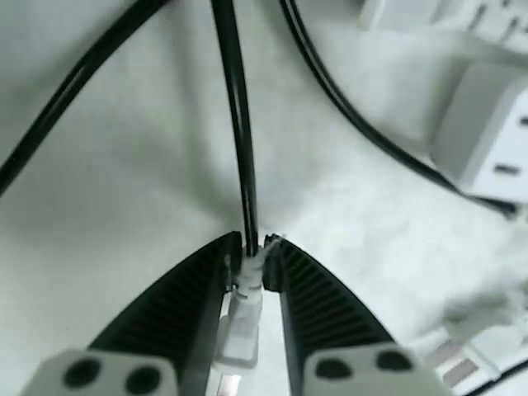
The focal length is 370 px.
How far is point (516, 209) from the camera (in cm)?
11.8
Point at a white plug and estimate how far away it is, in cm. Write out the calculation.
Position in the image: (481, 140)
Edge pixels: (479, 63), (479, 196)
Size in the image = 196 − 63 = 133 px
Actual size ≈ 3.4 cm
Depth = focal length × actual size ÷ size in the image = 370 × 3.4 ÷ 133 = 9.5 cm
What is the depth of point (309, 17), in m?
0.095
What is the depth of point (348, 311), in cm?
9.3
